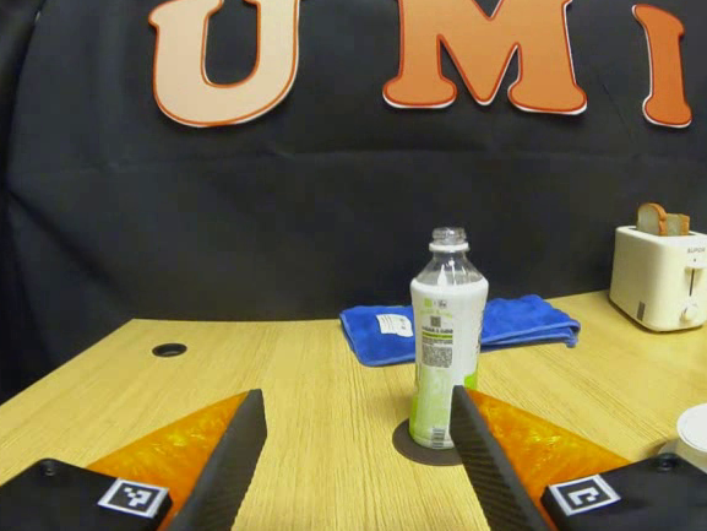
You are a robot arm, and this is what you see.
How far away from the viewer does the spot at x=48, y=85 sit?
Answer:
I'd estimate 46.9 cm.
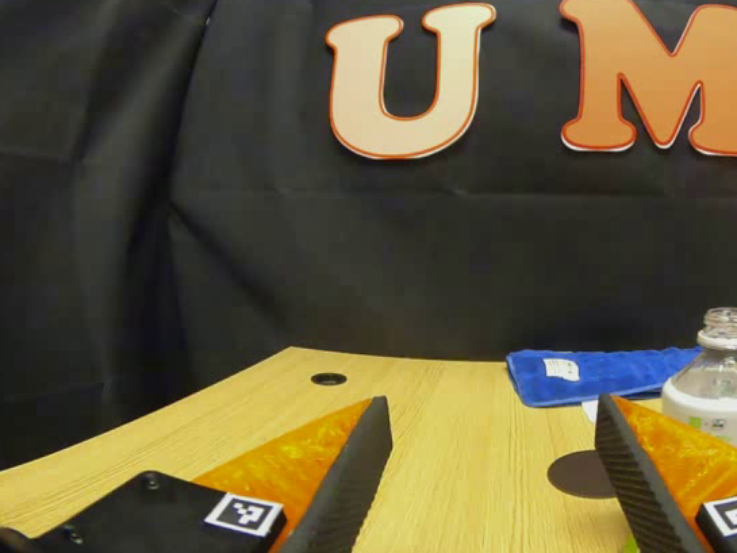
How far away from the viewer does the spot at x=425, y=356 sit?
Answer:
I'd estimate 70.7 cm.
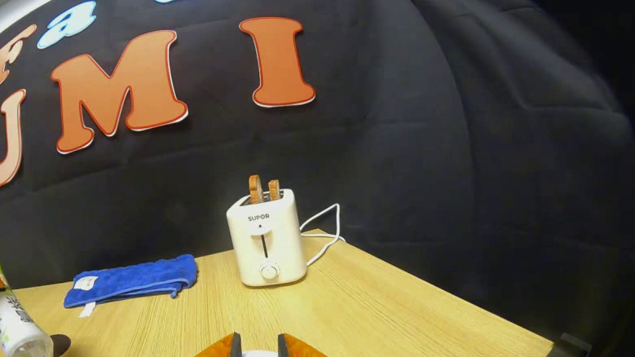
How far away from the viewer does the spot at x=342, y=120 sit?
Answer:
I'd estimate 68.7 cm.
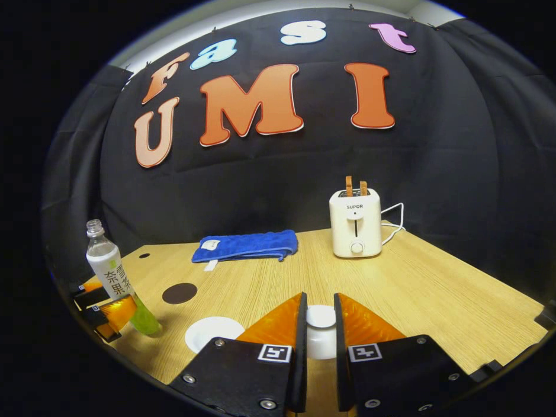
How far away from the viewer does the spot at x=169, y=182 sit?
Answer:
I'd estimate 66.7 cm.
